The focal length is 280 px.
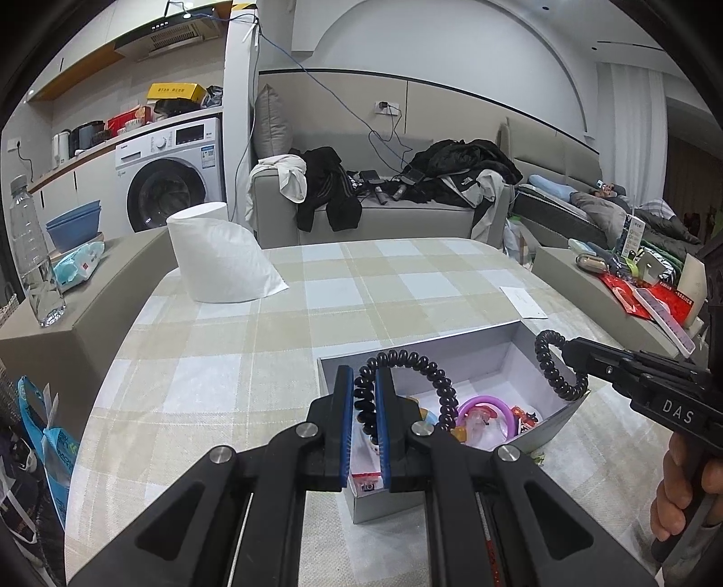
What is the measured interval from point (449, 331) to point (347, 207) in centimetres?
98.8

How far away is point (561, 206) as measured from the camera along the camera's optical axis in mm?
1466

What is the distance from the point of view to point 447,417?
0.12 meters

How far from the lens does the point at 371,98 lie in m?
1.48

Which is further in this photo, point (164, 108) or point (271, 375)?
point (164, 108)

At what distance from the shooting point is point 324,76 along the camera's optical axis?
1.32 metres

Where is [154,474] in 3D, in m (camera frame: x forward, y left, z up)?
(0.142, 0.160, -0.128)

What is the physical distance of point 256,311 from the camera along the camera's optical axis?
1.095 feet

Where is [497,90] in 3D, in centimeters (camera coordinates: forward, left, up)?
(156.2, -111.8, 179.6)

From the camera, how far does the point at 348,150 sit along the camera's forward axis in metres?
1.54

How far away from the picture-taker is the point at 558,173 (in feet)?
6.21

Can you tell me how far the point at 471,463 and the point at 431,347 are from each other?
0.14 meters

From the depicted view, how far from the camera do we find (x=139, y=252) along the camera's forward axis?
0.39m

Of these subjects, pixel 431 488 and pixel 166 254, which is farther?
pixel 166 254

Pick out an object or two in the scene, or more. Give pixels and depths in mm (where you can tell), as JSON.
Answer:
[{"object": "black spiral hair tie", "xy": [420, 361]}, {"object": "toilet paper roll", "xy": [213, 253], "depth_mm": 318}, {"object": "open grey box", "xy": [452, 348], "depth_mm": 213}, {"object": "water bottle", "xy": [34, 253]}]

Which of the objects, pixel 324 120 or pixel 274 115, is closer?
pixel 274 115

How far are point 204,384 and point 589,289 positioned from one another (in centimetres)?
56.1

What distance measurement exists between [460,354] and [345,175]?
4.355ft
